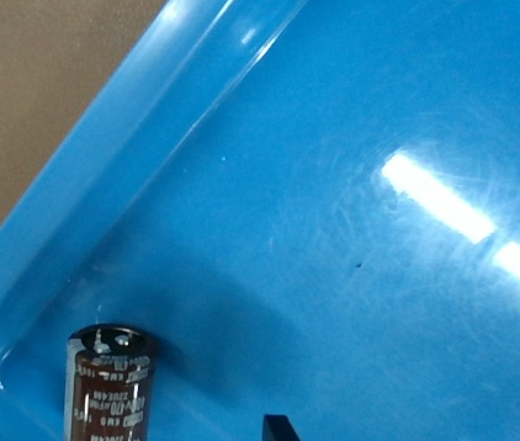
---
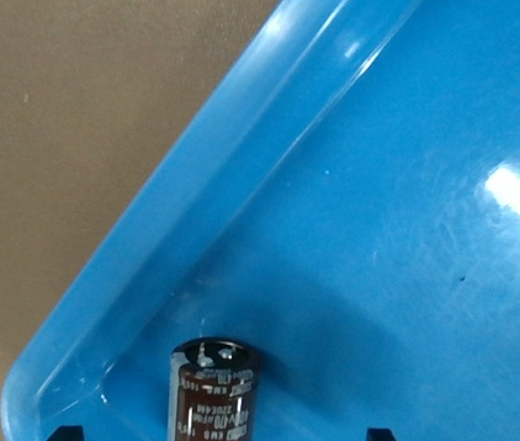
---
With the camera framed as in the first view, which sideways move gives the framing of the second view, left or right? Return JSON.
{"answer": "left"}
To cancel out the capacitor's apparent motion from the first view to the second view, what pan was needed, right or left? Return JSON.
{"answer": "right"}
